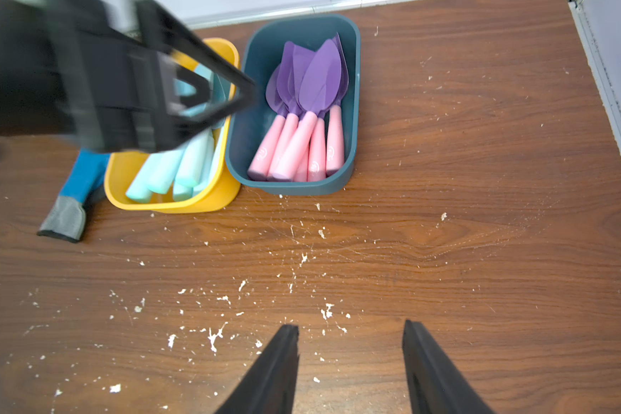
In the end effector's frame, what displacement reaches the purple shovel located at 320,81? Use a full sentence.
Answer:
Using the gripper's own axes, the move from the fingertips to the purple shovel located at 320,81 is 36 mm to the left, 79 mm up and 336 mm forward.
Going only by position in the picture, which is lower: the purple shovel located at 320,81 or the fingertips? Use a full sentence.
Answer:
In the picture, the fingertips appear lower than the purple shovel located at 320,81.
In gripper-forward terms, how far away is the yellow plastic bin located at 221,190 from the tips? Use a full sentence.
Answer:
The forward distance from the fingertips along the tool axis to the yellow plastic bin located at 221,190 is 222 mm.
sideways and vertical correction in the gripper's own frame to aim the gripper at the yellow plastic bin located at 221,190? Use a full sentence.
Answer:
The in-plane displacement from the gripper axis to the yellow plastic bin located at 221,190 amounts to 161 mm to the left and 40 mm down.
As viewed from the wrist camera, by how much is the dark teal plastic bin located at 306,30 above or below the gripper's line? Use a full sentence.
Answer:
Aligning the fingers with the dark teal plastic bin located at 306,30, as seen in the wrist camera, takes a vertical move of 143 mm up.
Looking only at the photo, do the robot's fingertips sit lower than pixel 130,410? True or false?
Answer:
False.
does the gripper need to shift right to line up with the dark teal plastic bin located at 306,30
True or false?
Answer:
false
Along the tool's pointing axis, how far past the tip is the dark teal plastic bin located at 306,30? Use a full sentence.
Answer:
Measured along the approach axis, the fingertips are short of the dark teal plastic bin located at 306,30 by 370 mm.
